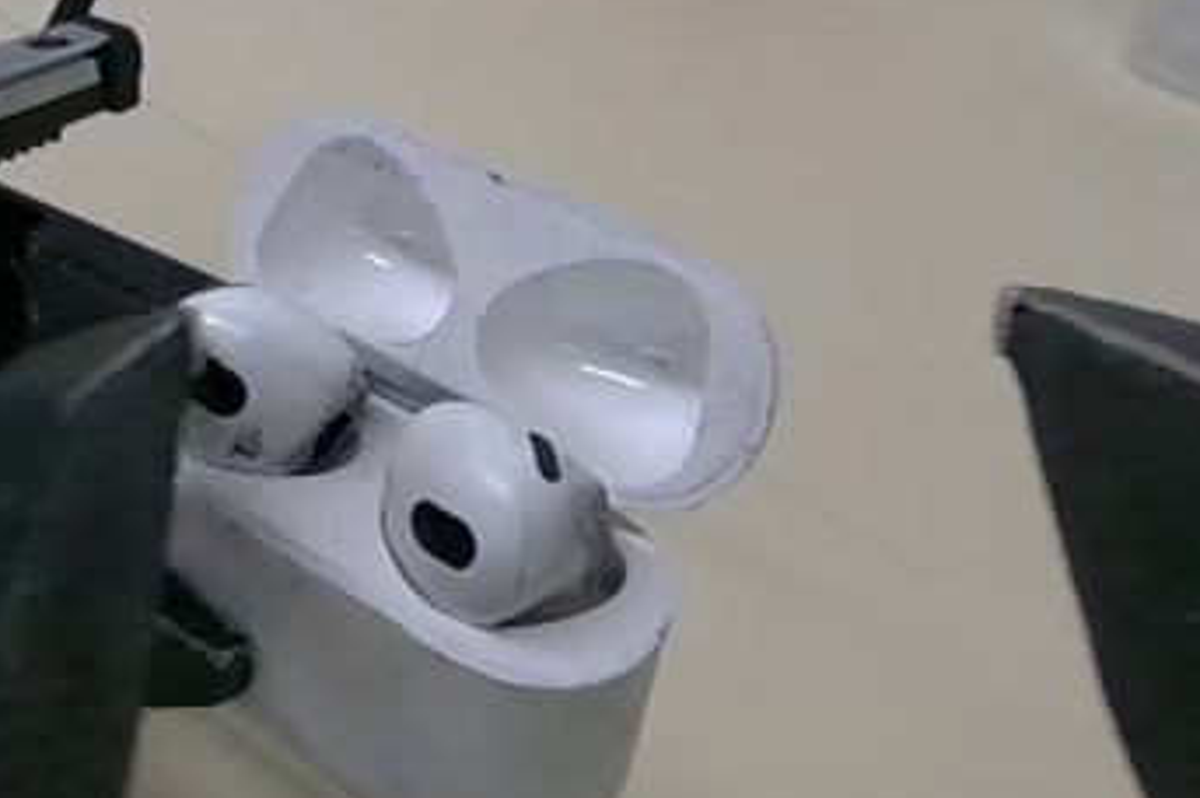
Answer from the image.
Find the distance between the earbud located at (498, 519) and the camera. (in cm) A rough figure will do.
10 centimeters
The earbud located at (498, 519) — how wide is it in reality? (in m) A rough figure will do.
0.02 meters
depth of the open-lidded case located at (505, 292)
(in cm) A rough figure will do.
11 centimeters
